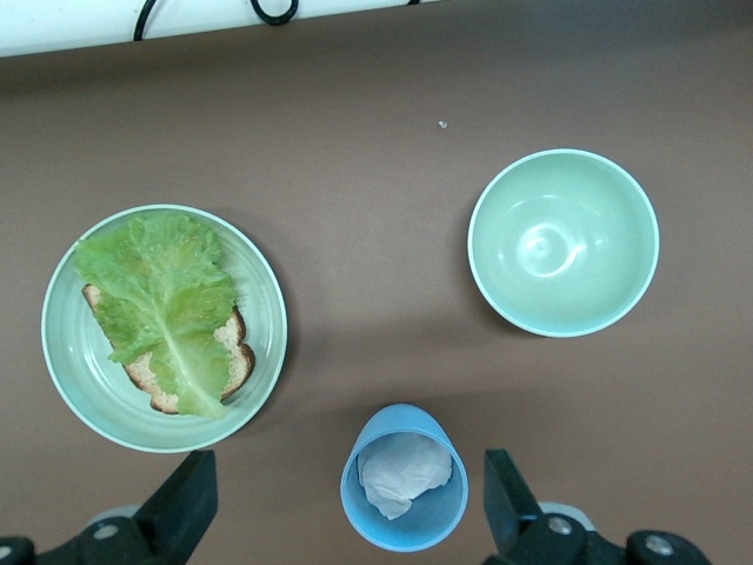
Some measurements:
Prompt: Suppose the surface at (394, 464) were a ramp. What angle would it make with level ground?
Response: 6°

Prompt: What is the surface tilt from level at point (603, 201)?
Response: 51°

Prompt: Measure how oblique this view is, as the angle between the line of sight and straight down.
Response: 2°

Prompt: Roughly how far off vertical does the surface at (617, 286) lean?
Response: 34°

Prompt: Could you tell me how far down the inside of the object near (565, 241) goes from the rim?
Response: 4.1 centimeters

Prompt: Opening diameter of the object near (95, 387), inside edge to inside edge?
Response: 19.1 centimeters

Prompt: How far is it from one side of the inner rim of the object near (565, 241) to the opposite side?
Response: 12.7 centimeters

